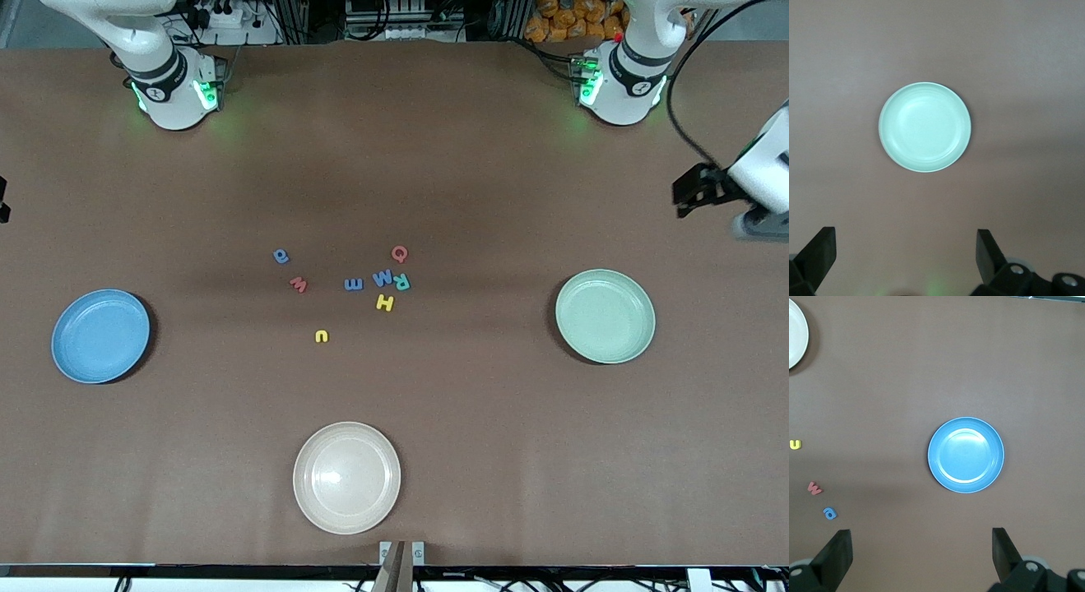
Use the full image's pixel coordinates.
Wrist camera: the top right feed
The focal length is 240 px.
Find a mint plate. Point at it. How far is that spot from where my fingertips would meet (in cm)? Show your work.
Where the fingertips would meet: at (906, 240), depth ≈ 16.4 cm
Mint plate: at (925, 127), depth ≈ 54.4 cm
Ahead = object depth - fingertip depth = 54.4 - 16.4 = 38.0 cm
Right of the fingertips ≈ 1.9 cm
Down from the fingertips ≈ -11.4 cm
Straight-line distance = √(ahead² + right² + down²) = √(38.0² + 1.9² + (-11.4)²) = 39.7 cm
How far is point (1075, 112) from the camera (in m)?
0.525
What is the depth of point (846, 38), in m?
0.511
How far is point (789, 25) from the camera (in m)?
0.509
